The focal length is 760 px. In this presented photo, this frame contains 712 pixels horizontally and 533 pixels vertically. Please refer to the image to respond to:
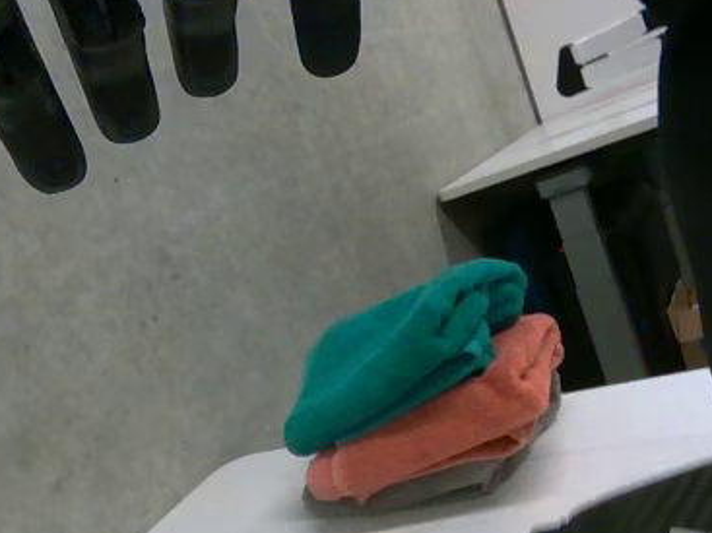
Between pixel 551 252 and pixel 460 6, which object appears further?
pixel 460 6

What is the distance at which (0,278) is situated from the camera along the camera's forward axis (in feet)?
2.594

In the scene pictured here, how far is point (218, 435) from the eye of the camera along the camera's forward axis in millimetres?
994

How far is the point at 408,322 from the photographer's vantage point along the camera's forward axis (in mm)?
568

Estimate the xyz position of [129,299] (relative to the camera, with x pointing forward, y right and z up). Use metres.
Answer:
(0.930, -0.278, -0.041)

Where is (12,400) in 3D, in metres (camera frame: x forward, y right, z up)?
(0.760, -0.350, -0.136)

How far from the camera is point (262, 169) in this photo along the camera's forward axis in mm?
1248

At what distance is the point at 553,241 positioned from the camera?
1873 mm

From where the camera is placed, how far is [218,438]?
99.2 centimetres

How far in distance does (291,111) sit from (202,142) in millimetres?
276

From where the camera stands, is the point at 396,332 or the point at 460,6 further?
the point at 460,6

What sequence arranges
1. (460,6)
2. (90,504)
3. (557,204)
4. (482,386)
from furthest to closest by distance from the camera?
1. (460,6)
2. (557,204)
3. (90,504)
4. (482,386)

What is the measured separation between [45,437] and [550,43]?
2132 millimetres

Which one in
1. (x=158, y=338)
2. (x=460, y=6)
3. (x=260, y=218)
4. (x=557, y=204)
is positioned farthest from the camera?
(x=460, y=6)

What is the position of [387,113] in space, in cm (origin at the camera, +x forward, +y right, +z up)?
(170.0, 6.7, 32.8)

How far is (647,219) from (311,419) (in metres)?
1.380

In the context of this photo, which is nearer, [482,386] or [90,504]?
[482,386]

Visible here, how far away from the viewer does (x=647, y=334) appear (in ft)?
5.655

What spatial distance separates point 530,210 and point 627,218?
9.18 inches

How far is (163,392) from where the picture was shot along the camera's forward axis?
936mm

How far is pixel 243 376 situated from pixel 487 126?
143.0 centimetres

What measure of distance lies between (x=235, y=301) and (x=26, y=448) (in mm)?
405

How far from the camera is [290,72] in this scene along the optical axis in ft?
4.589
